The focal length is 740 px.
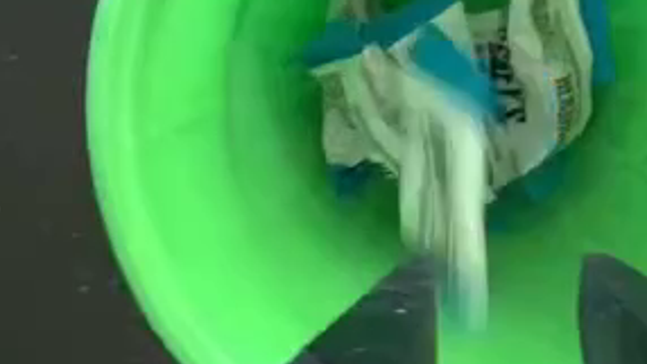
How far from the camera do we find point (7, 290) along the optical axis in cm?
31.6

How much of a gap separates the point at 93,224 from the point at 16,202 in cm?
3.0

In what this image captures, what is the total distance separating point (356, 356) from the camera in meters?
0.07

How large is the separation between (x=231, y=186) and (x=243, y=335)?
43 mm

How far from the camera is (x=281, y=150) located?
0.764ft

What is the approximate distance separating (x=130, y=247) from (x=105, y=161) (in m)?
0.02

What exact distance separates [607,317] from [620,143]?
16.9cm

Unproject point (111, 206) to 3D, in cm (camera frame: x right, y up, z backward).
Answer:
(-4.3, -0.5, -16.2)

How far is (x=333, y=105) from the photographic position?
246 millimetres

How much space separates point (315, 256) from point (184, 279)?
0.06 meters

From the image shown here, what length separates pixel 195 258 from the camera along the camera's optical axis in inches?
7.14

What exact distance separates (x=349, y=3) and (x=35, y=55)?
125 millimetres

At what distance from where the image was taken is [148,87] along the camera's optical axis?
6.65 inches

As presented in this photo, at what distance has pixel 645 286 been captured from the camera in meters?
0.09

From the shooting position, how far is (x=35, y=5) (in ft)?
0.94

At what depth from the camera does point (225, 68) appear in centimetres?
20.0

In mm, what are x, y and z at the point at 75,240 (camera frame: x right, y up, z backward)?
(-94, -23, -308)

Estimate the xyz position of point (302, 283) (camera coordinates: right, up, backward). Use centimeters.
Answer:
(-0.5, -2.9, -21.3)

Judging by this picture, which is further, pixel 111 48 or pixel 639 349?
pixel 111 48
